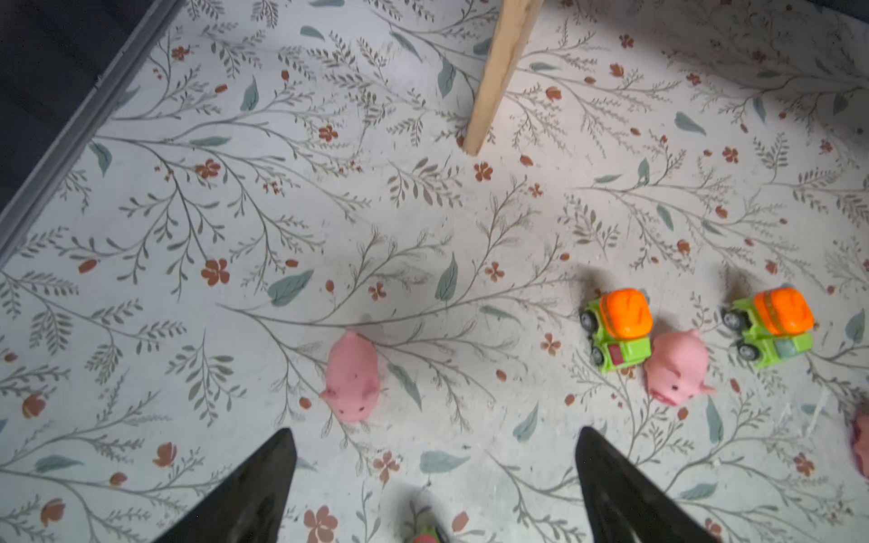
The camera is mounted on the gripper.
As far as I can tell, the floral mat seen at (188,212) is 21.6 cm from the camera.
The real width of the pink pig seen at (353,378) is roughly 3.2 cm.
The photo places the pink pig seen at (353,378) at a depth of 17.6 cm.
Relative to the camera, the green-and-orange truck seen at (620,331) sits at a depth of 19.3 cm.
